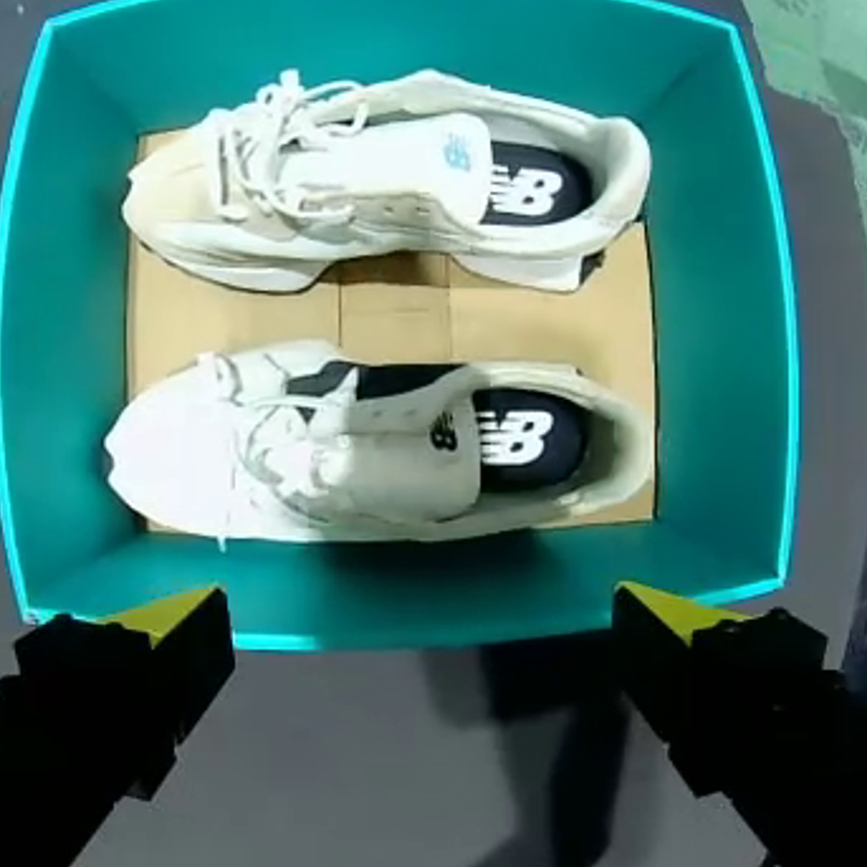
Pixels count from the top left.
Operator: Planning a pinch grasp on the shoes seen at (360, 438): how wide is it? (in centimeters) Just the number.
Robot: 8.4
